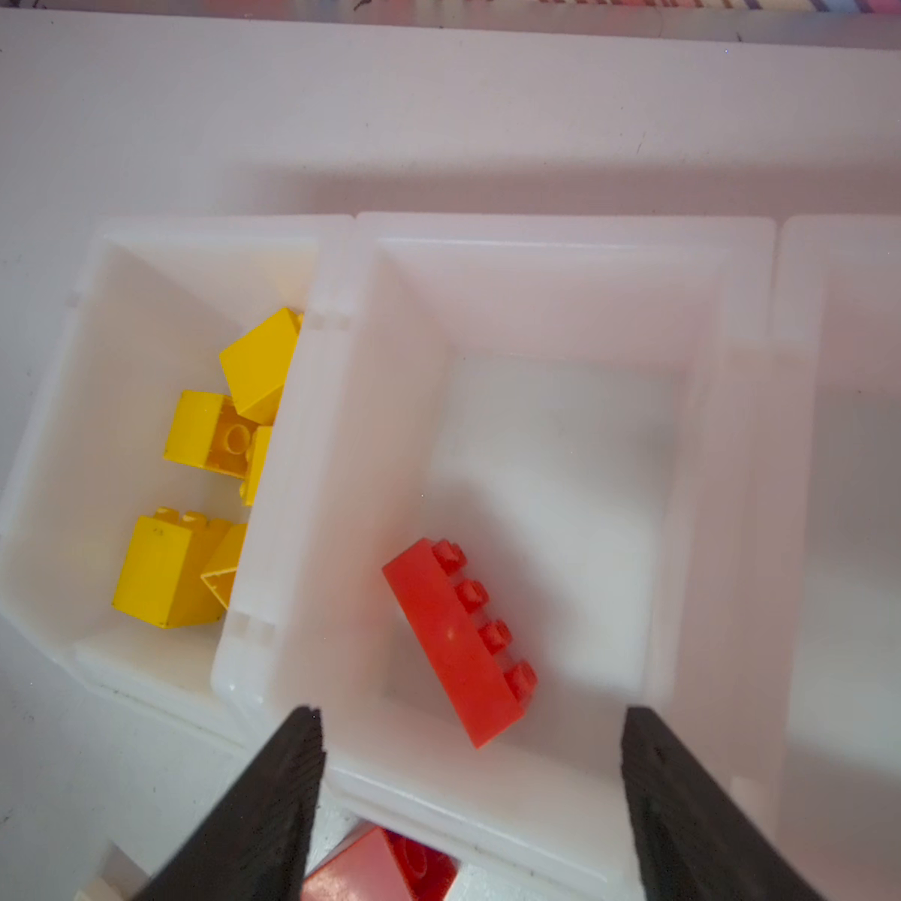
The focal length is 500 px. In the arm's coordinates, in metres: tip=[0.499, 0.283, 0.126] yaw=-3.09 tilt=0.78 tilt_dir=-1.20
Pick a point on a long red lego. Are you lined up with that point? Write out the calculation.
Long red lego: pixel (465, 640)
Where the gripper would land, going straight down: (528, 674)
Error right in the picture ≈ -0.021 m
Error up in the picture ≈ 0.010 m
Picture right, in the arm's axes = (cos(yaw), sin(yaw)) = (cos(-3.09), sin(-3.09)) = (-0.999, -0.052)
Picture up, in the arm's axes = (-sin(yaw), cos(yaw)) = (0.052, -0.999)
Move = error right * picture right + error up * picture up = -0.021 * (-0.999, -0.052) + 0.010 * (0.052, -0.999) = (0.021, -0.009) m
New position = tip + move = (0.499, 0.283) + (0.021, -0.009) = (0.520, 0.274) m
Length of the move = sqrt(0.021^2 + (-0.009)^2) = 0.023 m
Lined up (within 0.02 m)? 0.023 >= 0.02, so no
